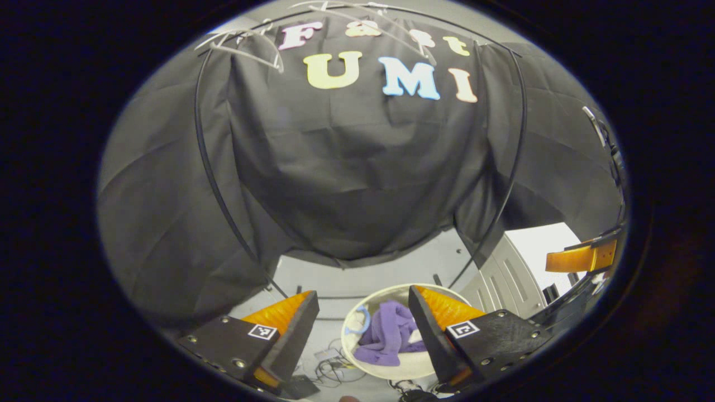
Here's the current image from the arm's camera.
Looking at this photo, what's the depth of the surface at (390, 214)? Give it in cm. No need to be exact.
94 cm

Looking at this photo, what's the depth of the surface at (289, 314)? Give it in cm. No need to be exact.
10 cm

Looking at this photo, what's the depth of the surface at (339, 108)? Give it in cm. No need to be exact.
75 cm

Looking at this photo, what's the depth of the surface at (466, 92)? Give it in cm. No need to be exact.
72 cm

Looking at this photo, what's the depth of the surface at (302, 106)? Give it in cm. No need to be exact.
74 cm

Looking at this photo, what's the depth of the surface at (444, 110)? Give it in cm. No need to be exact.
76 cm

